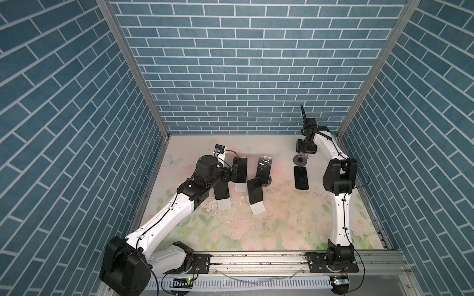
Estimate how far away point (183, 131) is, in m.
1.278
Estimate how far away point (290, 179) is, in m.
1.027
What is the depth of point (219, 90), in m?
1.025
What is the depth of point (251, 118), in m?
1.181
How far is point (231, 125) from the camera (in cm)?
122.7
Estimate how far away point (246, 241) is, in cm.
81.7
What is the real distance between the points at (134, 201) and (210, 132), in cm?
61.2
